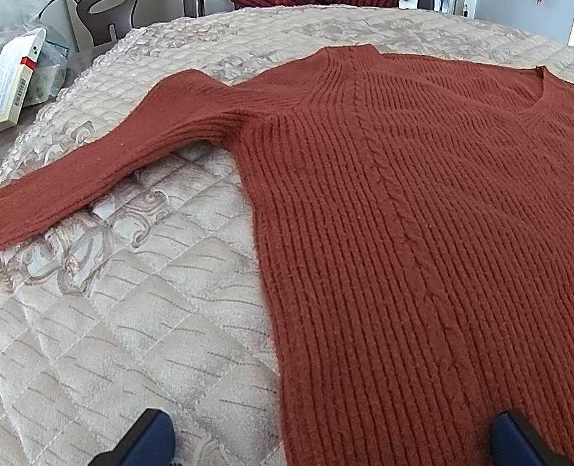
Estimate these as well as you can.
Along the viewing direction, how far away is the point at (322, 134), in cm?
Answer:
20.1 centimetres.
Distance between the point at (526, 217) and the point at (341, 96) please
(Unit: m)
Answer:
0.143 metres.
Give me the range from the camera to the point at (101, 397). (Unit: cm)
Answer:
11.5 centimetres.
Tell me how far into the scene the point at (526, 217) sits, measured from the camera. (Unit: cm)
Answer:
15.0 centimetres.
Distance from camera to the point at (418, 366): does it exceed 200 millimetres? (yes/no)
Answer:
No.
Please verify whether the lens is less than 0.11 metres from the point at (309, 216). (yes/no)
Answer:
No.
